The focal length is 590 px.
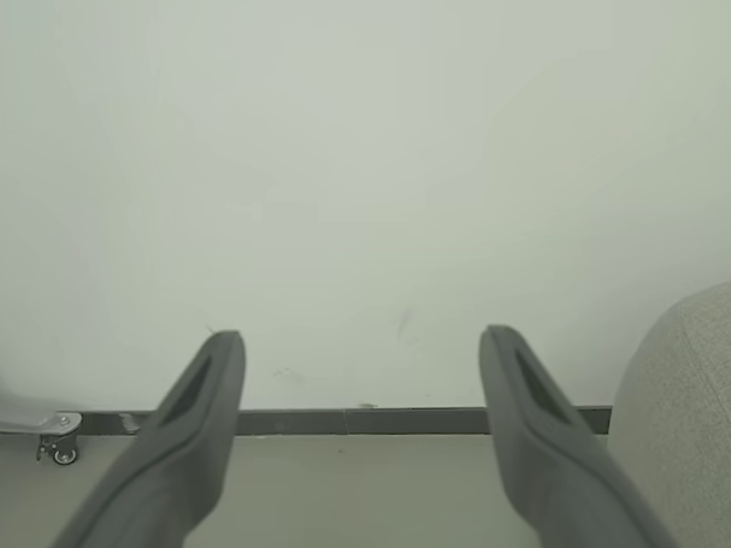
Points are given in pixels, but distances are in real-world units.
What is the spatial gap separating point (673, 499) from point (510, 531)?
0.360 meters

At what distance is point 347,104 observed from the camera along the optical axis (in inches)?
25.26

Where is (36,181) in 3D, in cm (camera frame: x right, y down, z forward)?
(-41.8, -11.9, 74.1)

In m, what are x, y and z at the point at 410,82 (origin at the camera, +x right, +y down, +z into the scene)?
(0.044, -0.192, 0.621)

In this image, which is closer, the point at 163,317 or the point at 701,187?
the point at 701,187

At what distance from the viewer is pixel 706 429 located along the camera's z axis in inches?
14.06

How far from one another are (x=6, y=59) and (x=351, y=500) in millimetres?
673

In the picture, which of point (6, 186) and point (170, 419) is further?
point (6, 186)

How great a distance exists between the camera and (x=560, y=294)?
0.709 m

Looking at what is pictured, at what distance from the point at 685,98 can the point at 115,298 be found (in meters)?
0.713

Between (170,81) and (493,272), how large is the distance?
42.2 cm

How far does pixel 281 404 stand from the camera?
2.803ft

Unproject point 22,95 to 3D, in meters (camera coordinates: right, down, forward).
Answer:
(-0.404, -0.211, 0.692)

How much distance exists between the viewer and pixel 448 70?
24.08 inches

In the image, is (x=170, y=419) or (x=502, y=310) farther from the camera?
(x=502, y=310)

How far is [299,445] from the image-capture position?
33.72 inches

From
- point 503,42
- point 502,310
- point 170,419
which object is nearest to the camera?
point 170,419

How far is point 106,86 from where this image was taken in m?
0.672

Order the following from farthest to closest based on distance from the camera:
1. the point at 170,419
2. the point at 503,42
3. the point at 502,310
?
the point at 502,310 > the point at 503,42 > the point at 170,419

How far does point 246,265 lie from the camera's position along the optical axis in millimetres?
753

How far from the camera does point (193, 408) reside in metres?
0.087

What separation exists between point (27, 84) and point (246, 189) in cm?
28.2

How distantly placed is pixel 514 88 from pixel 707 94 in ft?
0.575
